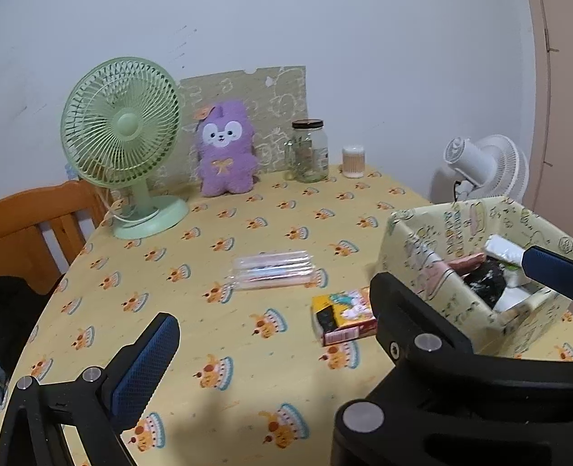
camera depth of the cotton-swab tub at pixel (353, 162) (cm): 65
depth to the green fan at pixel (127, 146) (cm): 37
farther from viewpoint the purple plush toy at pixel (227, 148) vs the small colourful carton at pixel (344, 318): purple plush toy
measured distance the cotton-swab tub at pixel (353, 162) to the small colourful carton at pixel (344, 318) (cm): 48
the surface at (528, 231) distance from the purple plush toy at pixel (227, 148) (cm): 58
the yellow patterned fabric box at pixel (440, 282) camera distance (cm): 18
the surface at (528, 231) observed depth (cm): 24
